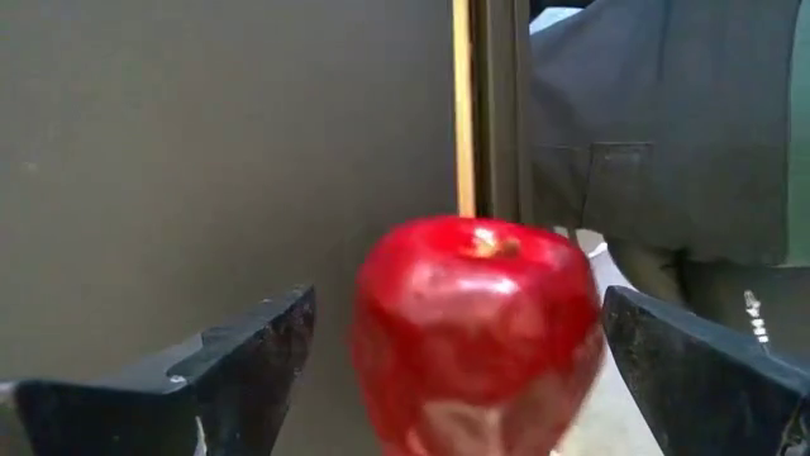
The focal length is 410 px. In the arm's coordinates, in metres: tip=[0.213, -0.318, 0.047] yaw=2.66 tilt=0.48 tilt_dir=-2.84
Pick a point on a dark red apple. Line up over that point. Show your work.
Dark red apple: pixel (475, 329)
Going straight down, the gripper lands at: (446, 303)
Offset right in the image ≈ -0.002 m
Offset up in the image ≈ -0.002 m
Image right, in the arm's axes = (cos(yaw), sin(yaw)) = (cos(2.66), sin(2.66)) = (-0.886, 0.463)
Image up, in the arm's axes = (-sin(yaw), cos(yaw)) = (-0.463, -0.886)
Move = offset right * image right + offset up * image up = -0.002 * (-0.886, 0.463) + (-0.002) * (-0.463, -0.886) = (0.003, 0.001) m
Goal = tip + move = (0.213, -0.318) + (0.003, 0.001) = (0.216, -0.317) m
Distance to move = sqrt(0.003^2 + 0.001^2) = 0.003 m
Lined up before moving (within 0.02 m)? 0.003 < 0.02, so yes
